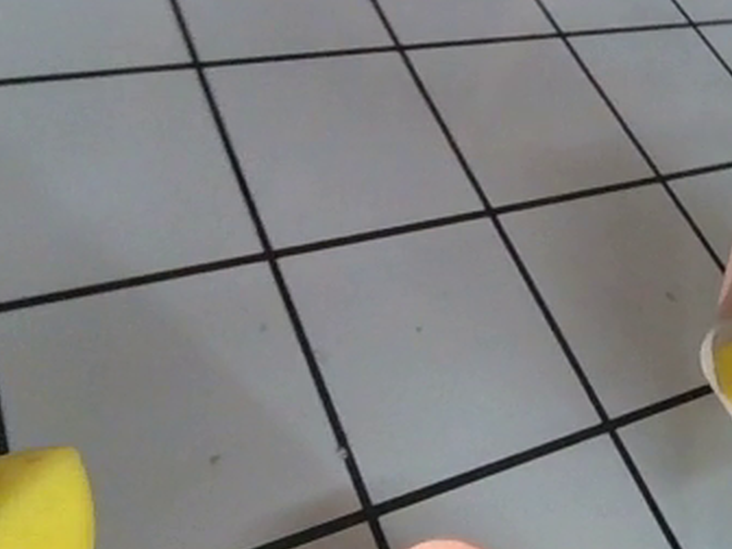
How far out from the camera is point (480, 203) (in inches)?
14.49

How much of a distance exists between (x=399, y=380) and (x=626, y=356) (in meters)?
0.097

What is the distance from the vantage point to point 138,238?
0.315 meters

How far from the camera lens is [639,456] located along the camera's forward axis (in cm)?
32.1

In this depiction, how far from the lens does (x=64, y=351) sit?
0.286 m

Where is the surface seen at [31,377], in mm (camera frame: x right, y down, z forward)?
(-104, 32, 279)

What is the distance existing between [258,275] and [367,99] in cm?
10.9

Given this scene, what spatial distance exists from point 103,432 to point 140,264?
62mm

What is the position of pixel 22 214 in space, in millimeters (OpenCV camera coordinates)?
(-120, -22, 308)

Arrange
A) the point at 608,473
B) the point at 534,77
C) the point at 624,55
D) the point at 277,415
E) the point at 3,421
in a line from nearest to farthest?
1. the point at 3,421
2. the point at 277,415
3. the point at 608,473
4. the point at 534,77
5. the point at 624,55

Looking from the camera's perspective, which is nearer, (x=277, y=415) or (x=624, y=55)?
(x=277, y=415)

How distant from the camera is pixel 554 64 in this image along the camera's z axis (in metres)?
0.434

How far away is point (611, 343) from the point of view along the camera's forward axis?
0.345 metres

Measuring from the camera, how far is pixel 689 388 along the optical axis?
0.343m

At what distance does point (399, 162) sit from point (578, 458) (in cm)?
14.1

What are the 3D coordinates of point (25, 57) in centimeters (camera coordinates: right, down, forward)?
(-13.7, -8.8, 34.6)

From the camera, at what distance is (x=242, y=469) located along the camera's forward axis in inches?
11.05

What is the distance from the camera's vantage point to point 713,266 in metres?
0.385

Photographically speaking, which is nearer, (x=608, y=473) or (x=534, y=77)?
(x=608, y=473)

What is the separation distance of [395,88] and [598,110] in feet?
0.354

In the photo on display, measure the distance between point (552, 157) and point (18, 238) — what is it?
23.0cm

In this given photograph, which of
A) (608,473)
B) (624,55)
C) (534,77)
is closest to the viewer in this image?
(608,473)

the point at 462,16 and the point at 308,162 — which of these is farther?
the point at 462,16
